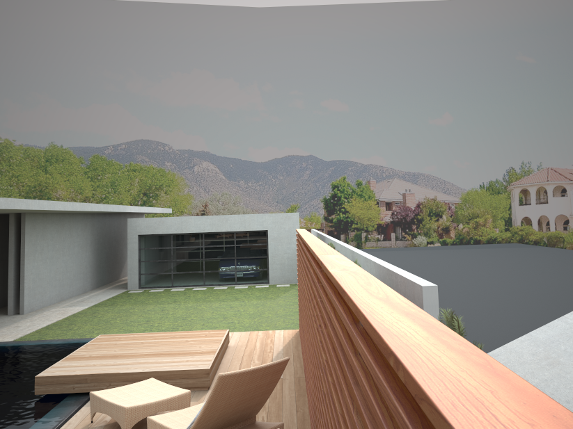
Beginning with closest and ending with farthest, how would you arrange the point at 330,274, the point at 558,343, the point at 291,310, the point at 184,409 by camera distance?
the point at 330,274 → the point at 184,409 → the point at 558,343 → the point at 291,310

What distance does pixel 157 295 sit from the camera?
22411 mm

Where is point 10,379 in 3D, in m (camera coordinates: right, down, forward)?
(-3.56, 2.12, 8.36)

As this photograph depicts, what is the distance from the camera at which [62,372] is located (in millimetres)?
7559

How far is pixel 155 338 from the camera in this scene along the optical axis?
30.8ft

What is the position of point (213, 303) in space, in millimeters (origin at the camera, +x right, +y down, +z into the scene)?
(-2268, 2751, 19680)

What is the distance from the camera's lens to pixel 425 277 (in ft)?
96.8

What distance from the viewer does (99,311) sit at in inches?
741

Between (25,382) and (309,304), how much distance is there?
472 centimetres

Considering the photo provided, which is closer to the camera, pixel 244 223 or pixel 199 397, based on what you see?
pixel 199 397

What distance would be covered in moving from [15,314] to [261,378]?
52.0 ft

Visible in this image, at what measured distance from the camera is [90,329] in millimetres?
15595

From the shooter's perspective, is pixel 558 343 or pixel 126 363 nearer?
pixel 126 363

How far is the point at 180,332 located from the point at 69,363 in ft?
6.94

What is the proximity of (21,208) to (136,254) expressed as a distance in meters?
9.97

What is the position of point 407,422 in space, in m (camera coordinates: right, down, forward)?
(0.19, 0.32, 0.99)

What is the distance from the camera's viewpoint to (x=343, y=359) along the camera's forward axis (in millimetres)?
2174

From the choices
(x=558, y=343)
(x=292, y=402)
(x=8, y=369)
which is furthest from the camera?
(x=558, y=343)

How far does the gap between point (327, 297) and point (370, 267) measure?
877 centimetres

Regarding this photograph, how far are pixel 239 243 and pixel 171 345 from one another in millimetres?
16072

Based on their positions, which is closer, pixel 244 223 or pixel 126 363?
pixel 126 363

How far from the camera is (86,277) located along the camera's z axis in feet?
80.2

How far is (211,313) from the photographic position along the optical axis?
1759 centimetres
